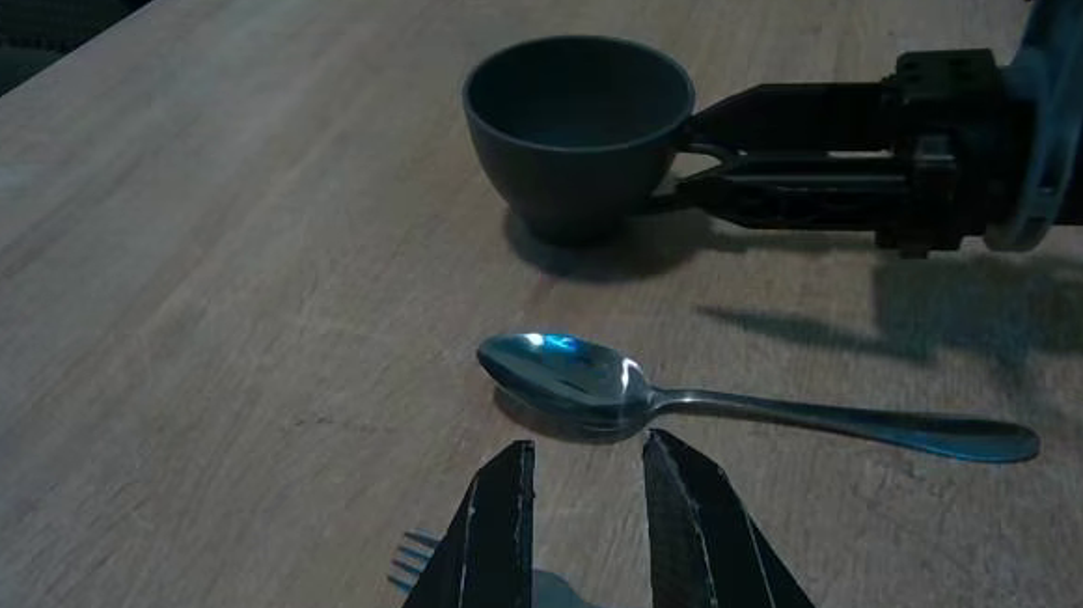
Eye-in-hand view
Does the width of the cup at (597, 157) exceed 6 inches?
no

